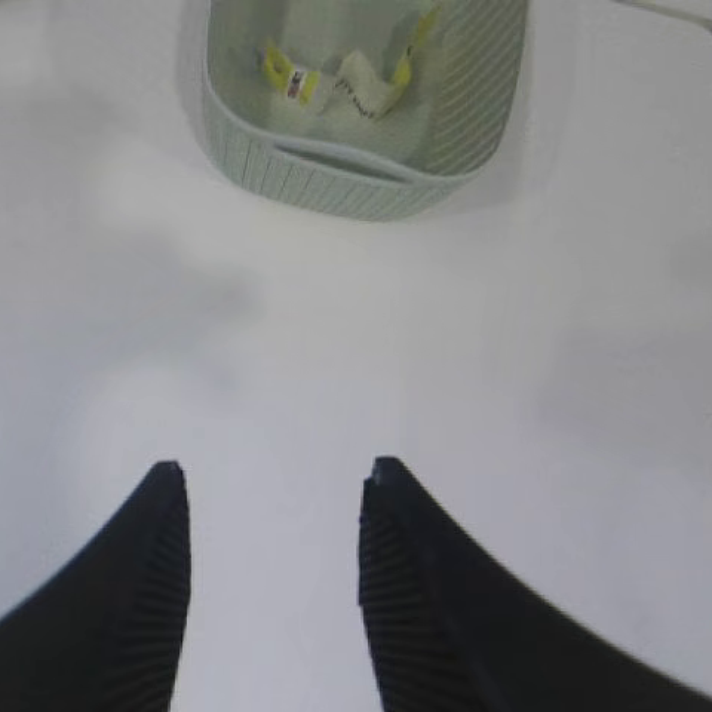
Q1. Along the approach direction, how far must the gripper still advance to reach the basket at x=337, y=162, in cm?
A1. About 24.4 cm.

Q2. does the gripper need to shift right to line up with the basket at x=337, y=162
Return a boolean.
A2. True

